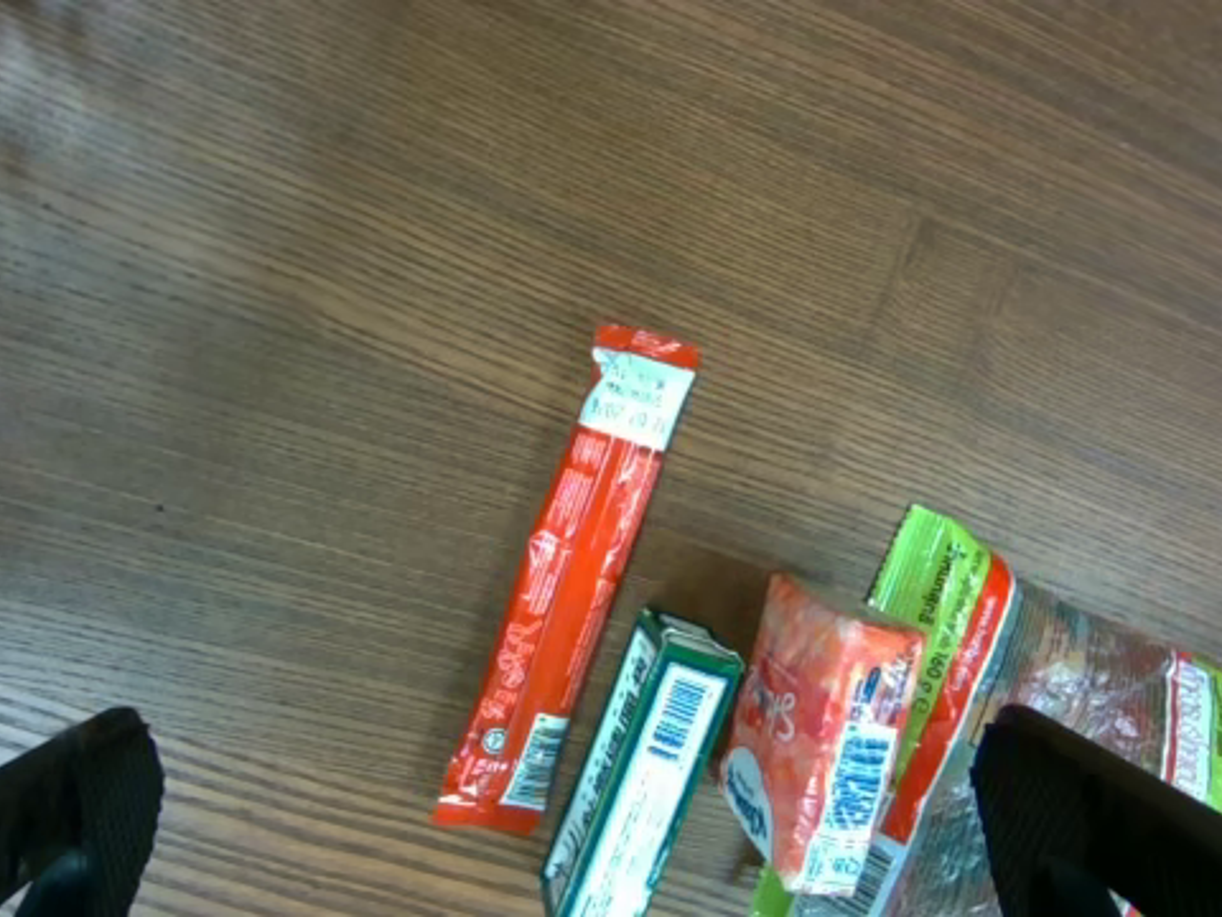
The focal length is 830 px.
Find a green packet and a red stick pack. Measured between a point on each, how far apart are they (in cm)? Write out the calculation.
Green packet: at (668, 701), depth ~ 22.3 cm
Red stick pack: at (500, 775), depth ~ 24.3 cm
Gap across the image ~ 5.5 cm
Depth gap = 24.3 - 22.3 = 2.0 cm
Straight-line distance = sqrt(gap across the image**2 + depth gap**2) = sqrt(5.5**2 + 2.0**2) = 5.9 cm
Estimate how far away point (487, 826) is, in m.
0.25
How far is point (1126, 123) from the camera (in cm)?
26.6
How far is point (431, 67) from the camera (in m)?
0.23
